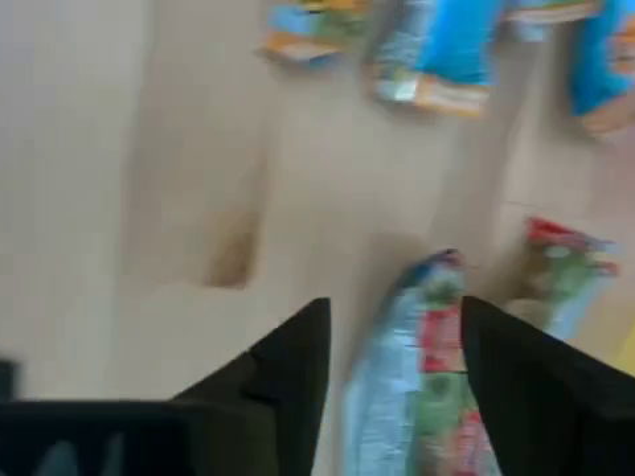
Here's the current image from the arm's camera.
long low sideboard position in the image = long low sideboard not found
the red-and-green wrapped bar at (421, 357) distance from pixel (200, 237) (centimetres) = 9
